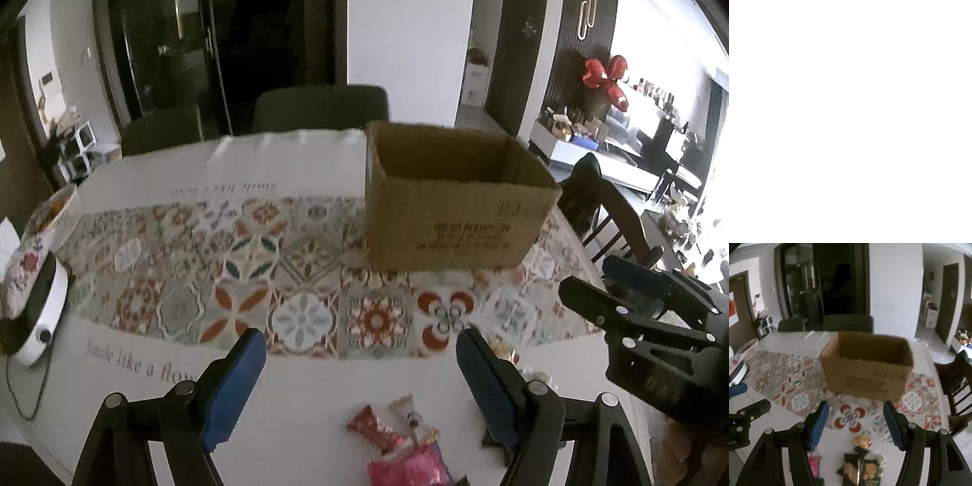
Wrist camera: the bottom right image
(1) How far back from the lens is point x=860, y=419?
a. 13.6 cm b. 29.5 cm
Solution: b
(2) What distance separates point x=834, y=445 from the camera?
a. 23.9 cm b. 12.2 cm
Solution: a
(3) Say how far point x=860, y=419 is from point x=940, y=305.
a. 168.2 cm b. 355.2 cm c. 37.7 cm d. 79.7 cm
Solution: b
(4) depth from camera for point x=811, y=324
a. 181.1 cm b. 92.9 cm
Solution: a
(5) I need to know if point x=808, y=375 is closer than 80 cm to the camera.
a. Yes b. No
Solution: a
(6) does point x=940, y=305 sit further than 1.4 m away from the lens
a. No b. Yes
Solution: b
